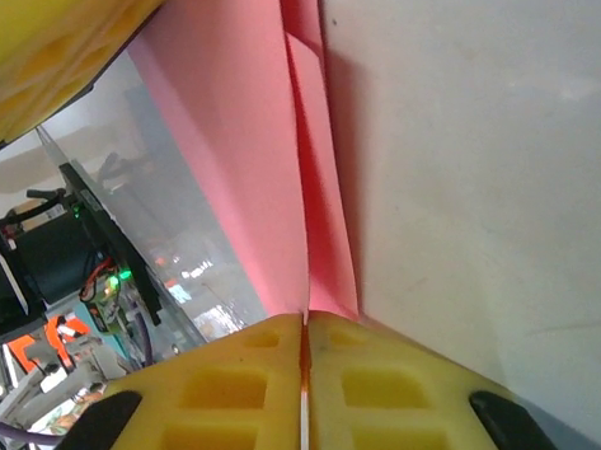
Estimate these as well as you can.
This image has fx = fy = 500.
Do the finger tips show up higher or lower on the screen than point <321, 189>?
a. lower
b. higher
a.
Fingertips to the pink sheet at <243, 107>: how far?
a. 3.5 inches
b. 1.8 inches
b.
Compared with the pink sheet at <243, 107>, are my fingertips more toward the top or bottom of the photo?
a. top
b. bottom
b.
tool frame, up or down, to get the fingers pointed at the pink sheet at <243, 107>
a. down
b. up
b.
